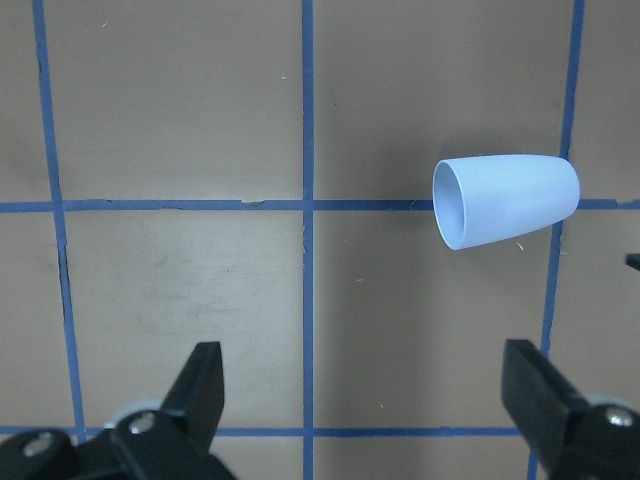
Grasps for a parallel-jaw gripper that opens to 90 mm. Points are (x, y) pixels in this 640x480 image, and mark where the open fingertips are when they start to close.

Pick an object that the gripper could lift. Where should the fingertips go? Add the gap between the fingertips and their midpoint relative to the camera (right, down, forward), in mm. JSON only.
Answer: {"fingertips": [[508, 145], [509, 248]], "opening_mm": 90, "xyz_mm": [156, -35, 404]}

